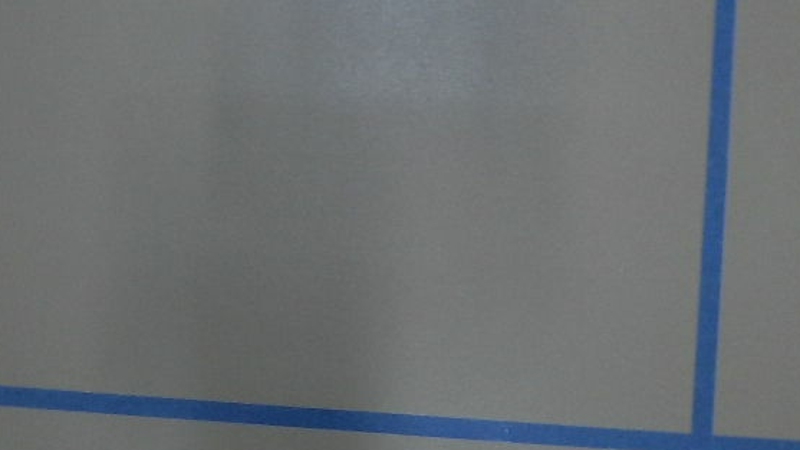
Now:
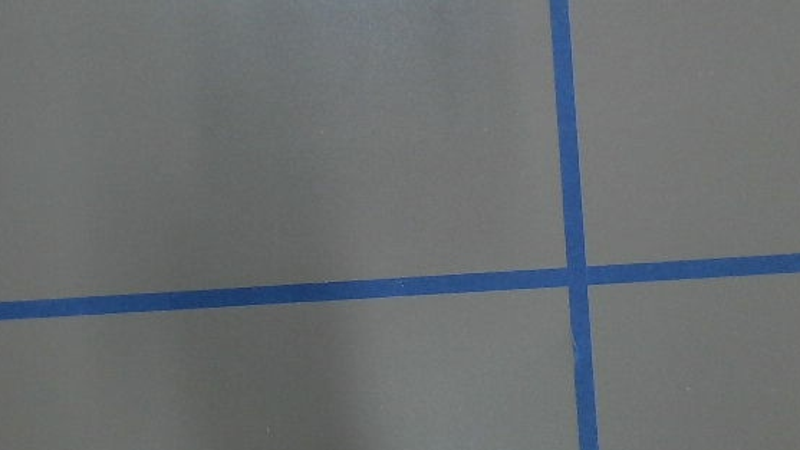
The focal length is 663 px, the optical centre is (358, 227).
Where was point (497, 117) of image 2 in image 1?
[633, 256]
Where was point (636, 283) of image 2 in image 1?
out of view
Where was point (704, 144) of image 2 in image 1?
out of view
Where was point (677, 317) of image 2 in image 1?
out of view
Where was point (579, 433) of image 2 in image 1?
out of view
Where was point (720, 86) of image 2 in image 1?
out of view
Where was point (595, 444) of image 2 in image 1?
out of view
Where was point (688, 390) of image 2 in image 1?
out of view
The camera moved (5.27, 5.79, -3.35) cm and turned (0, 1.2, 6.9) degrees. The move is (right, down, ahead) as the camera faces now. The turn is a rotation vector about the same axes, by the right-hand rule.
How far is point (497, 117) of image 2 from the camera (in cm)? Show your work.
Match in image 1: (633, 256)
Lens distortion: small
With the camera's turn undone = (633, 256) rotated by (0, -1.2, -6.9) degrees = (618, 224)
Shift in x = 618 − 497 = 121 px
Pixels from centre = 618 − 358 = 260 px
Depth = (focal length × move right − pixels from centre × move ahead) ÷ shift = (663 × 5.27 − 260 × (-3.35)) ÷ 121 = (3494.01 − (-871)) ÷ 121 = 4365.01 ÷ 121 = 36.1 cm
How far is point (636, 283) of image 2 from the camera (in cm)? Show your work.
Match in image 1: out of view, so can't triangulate
Depth by eye ≈ 35.4 cm
